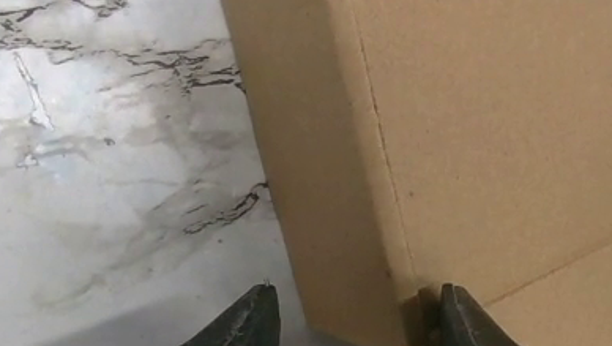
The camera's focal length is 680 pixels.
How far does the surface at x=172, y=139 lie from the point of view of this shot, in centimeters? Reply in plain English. Seen from the camera, the surface at x=172, y=139 lies at a depth of 17.3 centimeters.
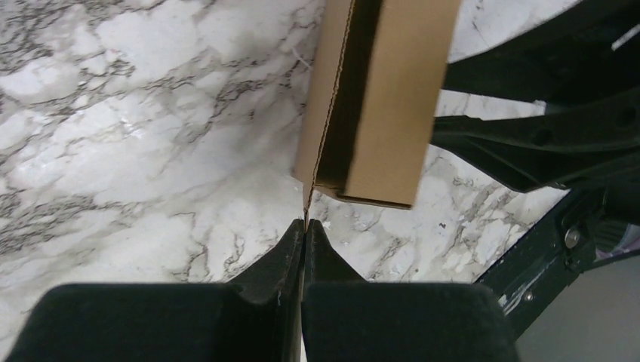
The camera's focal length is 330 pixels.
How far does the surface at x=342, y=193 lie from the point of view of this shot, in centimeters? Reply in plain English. Seen from the camera, the surface at x=342, y=193 lies at a depth of 17.2 centimeters.
